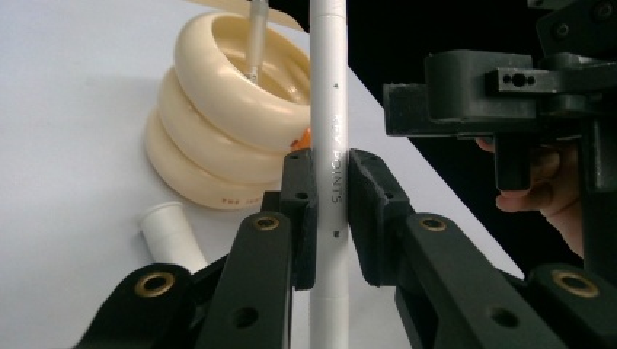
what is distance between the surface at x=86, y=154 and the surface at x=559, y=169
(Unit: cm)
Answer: The distance is about 28 centimeters.
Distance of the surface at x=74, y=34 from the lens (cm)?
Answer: 25 centimeters from the camera.
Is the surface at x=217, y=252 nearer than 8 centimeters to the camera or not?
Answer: no
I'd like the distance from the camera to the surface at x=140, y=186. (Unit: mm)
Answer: Looks like 199 millimeters.
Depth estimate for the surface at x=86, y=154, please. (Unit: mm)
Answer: I'd estimate 191 millimeters.
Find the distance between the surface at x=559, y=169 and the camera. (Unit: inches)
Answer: The depth is 7 inches.
